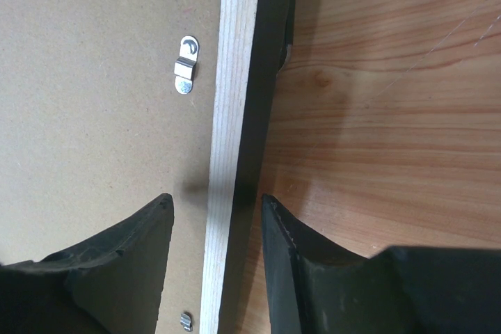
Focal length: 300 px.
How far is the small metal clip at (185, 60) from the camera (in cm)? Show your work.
Real size ≈ 2.5 cm
Edges: (180, 92), (190, 35)
Size in the image = sqrt((190 - 180)^2 + (92 - 35)^2) = 58 px
Distance = focal length * real size / size in the image = 300 * 2.5 / 58 = 12.9 cm
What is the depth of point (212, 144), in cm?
13.3
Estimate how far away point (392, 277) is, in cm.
3.2
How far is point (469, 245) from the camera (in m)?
0.126
